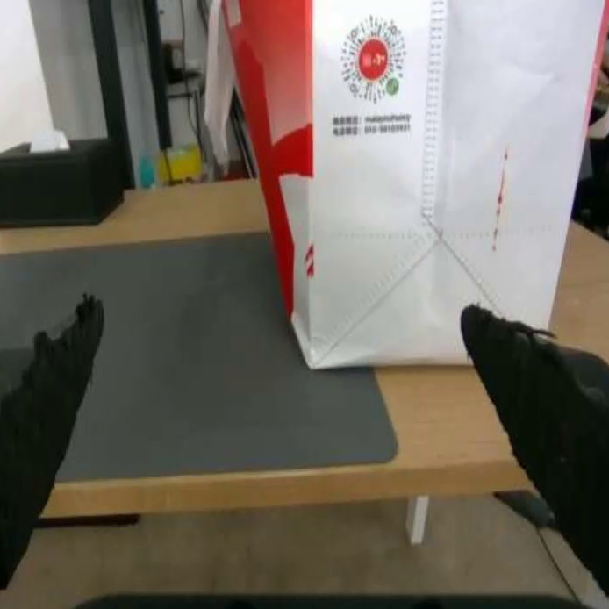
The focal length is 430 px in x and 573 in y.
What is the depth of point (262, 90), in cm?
37.1
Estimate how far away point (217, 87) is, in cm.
41.1
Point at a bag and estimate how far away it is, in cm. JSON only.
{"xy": [420, 175], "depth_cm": 33.6}
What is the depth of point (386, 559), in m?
1.176
